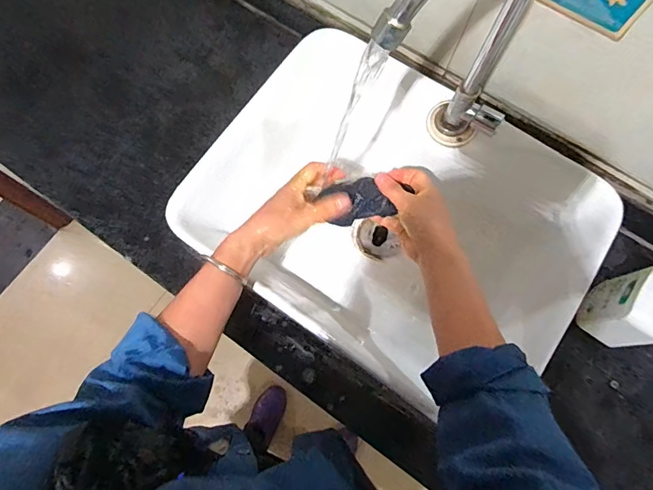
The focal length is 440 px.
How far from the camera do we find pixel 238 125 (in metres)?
0.583

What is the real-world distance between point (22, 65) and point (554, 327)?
0.926 m

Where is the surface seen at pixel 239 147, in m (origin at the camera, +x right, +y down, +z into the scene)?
(-0.119, -0.131, 0.587)

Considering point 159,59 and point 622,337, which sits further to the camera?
point 159,59

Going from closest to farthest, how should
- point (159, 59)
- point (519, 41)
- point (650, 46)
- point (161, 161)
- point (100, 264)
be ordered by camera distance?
point (650, 46), point (519, 41), point (161, 161), point (159, 59), point (100, 264)

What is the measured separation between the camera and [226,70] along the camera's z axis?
76.8cm

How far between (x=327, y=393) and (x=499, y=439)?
11.62 inches

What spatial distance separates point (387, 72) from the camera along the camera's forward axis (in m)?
0.606

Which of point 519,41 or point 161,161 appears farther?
point 161,161

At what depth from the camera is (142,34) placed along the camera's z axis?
79.5 centimetres

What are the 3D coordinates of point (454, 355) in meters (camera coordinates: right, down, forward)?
(0.118, 0.103, 0.415)

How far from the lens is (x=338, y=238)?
2.173ft

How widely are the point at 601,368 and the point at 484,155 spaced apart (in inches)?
13.96

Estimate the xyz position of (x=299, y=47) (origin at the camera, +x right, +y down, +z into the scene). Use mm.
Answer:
(-39, -277, 614)

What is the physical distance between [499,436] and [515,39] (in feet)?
1.579

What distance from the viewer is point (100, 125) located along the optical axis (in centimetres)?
72.3

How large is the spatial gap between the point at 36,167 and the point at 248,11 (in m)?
0.460

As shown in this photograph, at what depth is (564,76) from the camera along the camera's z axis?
0.585 m

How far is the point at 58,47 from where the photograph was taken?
0.774 metres

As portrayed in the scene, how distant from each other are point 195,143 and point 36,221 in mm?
1168

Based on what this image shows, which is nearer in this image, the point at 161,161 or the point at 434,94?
the point at 434,94

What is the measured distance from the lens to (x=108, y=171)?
701 mm

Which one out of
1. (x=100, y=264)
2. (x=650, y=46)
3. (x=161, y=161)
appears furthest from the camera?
(x=100, y=264)
